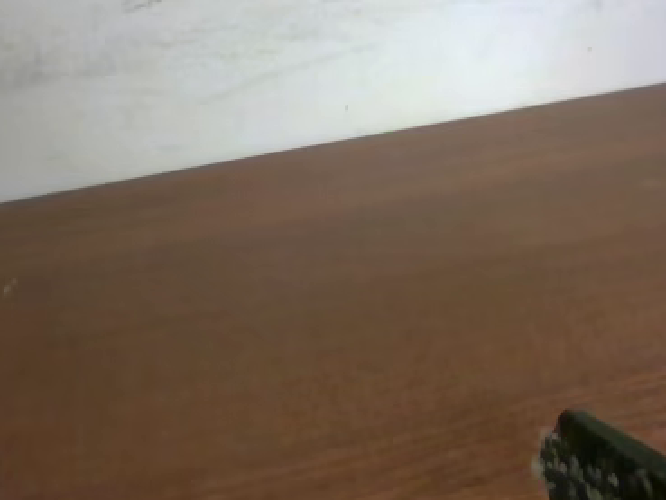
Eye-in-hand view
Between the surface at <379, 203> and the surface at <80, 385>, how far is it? 11.0 in or so.
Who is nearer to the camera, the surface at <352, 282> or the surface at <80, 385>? I'd say the surface at <80, 385>.
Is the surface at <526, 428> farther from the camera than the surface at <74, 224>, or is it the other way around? That's the surface at <74, 224>.
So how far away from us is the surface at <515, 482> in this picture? The surface at <515, 482> sits about 10.9 in away.
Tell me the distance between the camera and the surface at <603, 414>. Depth: 12.0 in.
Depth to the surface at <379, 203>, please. The camera is 20.0 in from the surface at <379, 203>.
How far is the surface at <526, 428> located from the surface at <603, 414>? I get 1.6 in.
